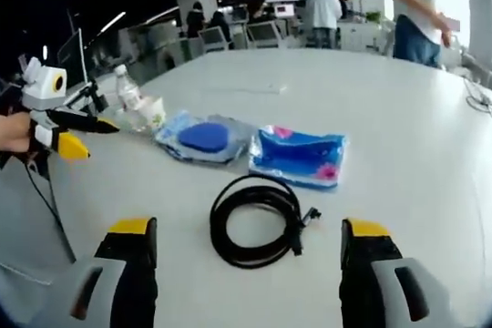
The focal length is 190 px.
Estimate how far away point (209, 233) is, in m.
0.207
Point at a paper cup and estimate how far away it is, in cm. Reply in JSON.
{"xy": [150, 114], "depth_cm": 37.7}
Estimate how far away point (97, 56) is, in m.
3.447
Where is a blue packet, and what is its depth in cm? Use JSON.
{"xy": [299, 158], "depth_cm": 27.5}
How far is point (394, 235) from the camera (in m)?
0.150
